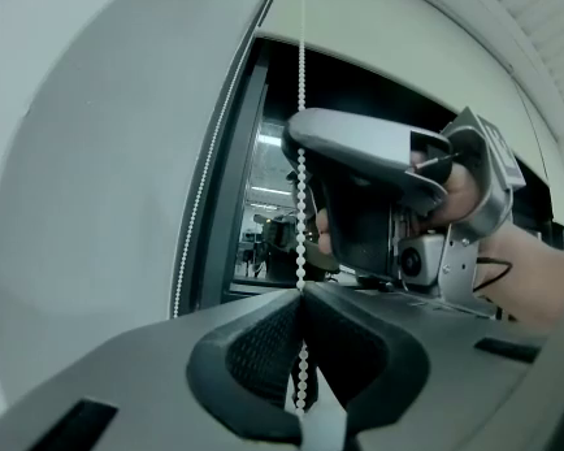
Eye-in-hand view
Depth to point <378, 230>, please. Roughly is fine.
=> 5 inches
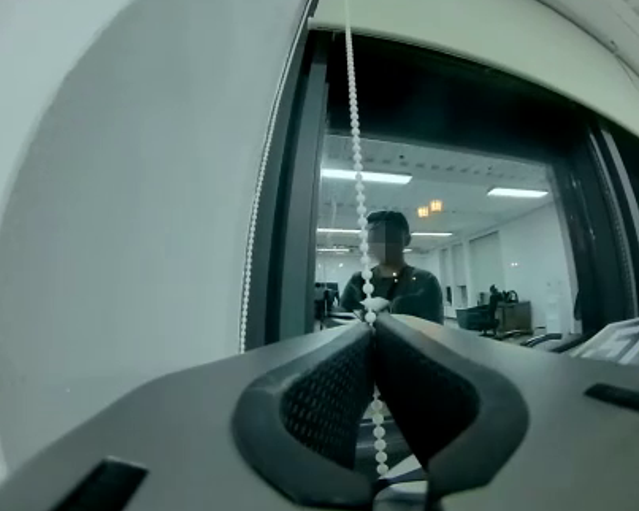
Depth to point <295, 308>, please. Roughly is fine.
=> 12 inches
